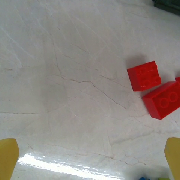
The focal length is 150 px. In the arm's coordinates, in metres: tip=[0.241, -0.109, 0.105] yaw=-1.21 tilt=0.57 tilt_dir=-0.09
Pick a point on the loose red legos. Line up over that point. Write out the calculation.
Loose red legos: pixel (161, 90)
Where the gripper would land: (70, 123)
Error right in the picture ≈ 0.111 m
Error up in the picture ≈ 0.039 m
Picture right, in the arm's axes = (cos(yaw), sin(yaw)) = (cos(-1.21), sin(-1.21)) = (0.353, -0.936)
Picture up, in the arm's axes = (-sin(yaw), cos(yaw)) = (0.936, 0.353)
Move = error right × picture right + error up × picture up = 0.111 × (0.353, -0.936) + 0.039 × (0.936, 0.353) = (0.076, -0.090) m
Goal = tip + move = (0.241, -0.109) + (0.076, -0.090) = (0.317, -0.199) m
Distance to move = √(0.076² + (-0.090)²) = 0.118 m
Lined up to begin with (within 0.02 m)? 0.118 ≥ 0.02, so no
